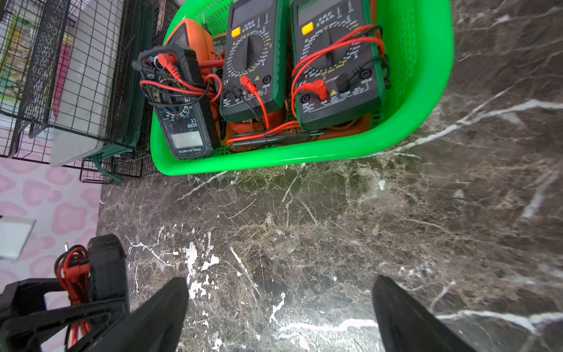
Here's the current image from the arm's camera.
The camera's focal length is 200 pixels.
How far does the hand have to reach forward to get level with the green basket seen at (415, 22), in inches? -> 5.1
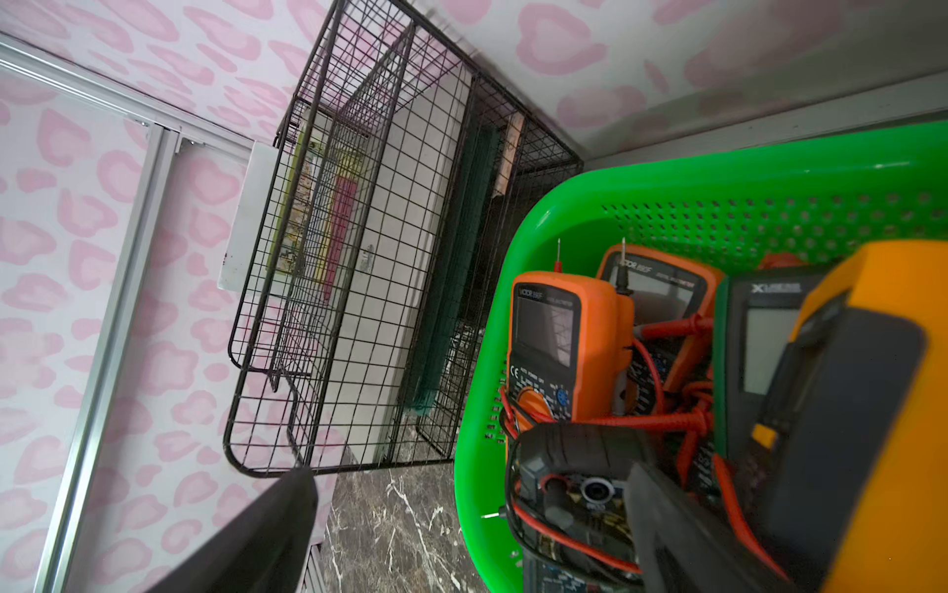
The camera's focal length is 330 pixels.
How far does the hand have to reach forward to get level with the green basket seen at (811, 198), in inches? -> 3.3
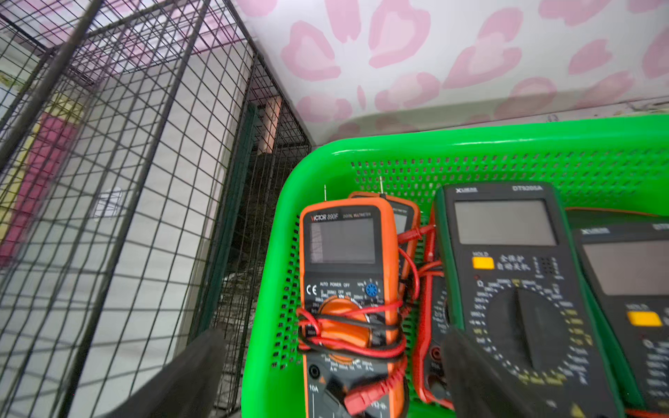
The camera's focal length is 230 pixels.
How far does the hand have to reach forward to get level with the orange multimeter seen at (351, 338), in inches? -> 1.9
